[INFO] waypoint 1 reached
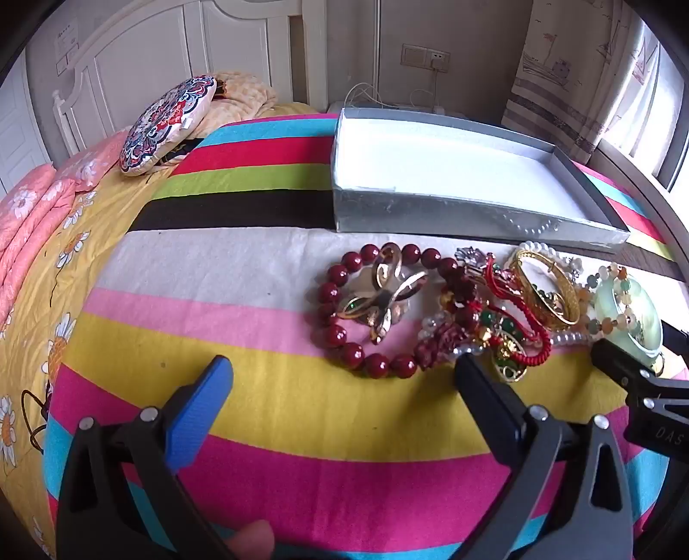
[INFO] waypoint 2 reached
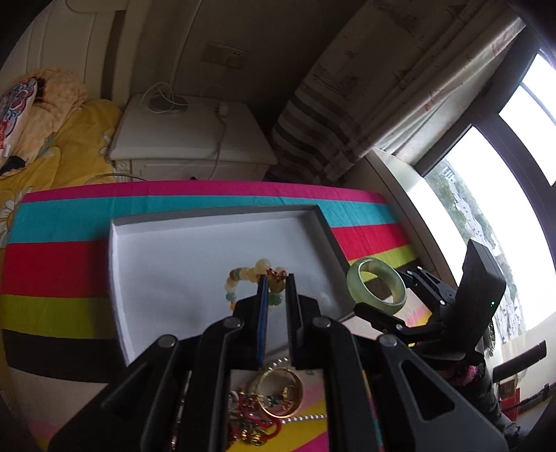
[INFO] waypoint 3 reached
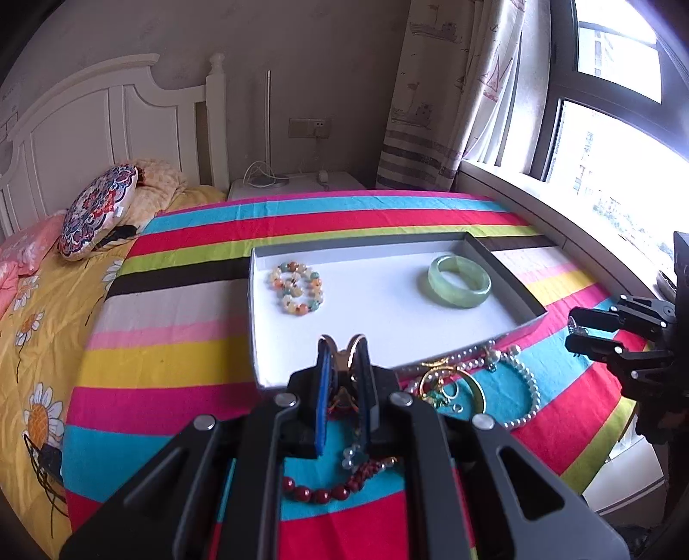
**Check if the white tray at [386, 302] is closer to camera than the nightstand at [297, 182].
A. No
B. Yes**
B. Yes

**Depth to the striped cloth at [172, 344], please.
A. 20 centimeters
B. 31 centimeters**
A. 20 centimeters

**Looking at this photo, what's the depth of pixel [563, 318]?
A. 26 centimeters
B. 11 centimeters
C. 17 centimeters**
A. 26 centimeters

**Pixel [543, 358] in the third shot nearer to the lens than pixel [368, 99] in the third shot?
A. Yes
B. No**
A. Yes

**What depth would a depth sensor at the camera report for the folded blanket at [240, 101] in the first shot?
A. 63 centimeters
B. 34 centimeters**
A. 63 centimeters

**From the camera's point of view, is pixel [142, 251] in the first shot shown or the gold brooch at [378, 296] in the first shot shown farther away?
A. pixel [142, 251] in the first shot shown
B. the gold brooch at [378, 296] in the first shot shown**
A. pixel [142, 251] in the first shot shown

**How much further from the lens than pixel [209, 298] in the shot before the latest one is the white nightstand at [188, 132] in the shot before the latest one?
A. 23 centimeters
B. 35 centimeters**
B. 35 centimeters

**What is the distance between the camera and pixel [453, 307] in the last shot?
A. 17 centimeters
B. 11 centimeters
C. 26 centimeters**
C. 26 centimeters

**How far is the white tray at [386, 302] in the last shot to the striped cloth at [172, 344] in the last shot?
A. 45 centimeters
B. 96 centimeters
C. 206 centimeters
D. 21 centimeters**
D. 21 centimeters

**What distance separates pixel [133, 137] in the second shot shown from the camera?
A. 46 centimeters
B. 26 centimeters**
A. 46 centimeters

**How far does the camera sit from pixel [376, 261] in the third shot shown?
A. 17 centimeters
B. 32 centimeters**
B. 32 centimeters

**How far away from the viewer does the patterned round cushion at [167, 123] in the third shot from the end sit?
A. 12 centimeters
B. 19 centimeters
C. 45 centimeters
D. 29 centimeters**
C. 45 centimeters

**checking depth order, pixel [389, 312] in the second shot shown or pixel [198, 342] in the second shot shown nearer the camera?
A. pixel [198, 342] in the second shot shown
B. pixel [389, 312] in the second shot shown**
A. pixel [198, 342] in the second shot shown

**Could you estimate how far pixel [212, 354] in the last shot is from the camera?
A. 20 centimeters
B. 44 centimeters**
A. 20 centimeters

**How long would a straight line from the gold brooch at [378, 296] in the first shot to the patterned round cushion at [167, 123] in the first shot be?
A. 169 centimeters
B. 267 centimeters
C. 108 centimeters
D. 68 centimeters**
D. 68 centimeters

